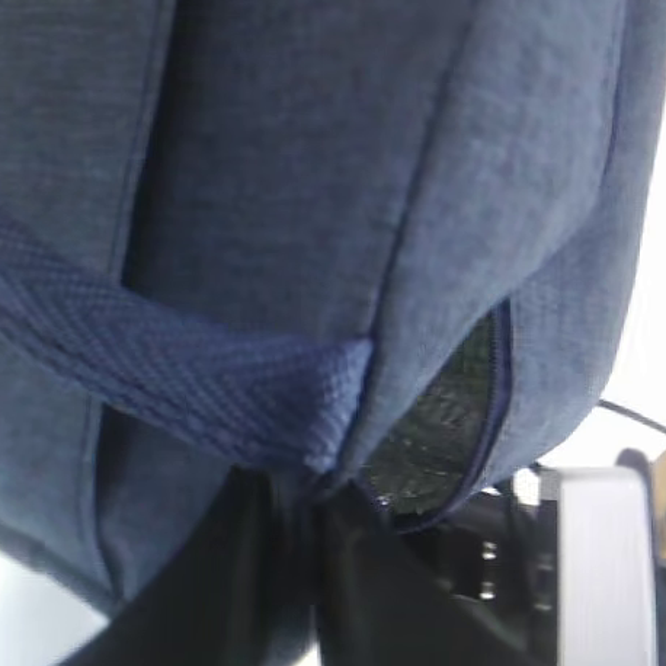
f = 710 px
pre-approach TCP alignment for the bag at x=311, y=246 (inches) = right by 0.1 and up by 1.9
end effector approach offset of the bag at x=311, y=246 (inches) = 0.4
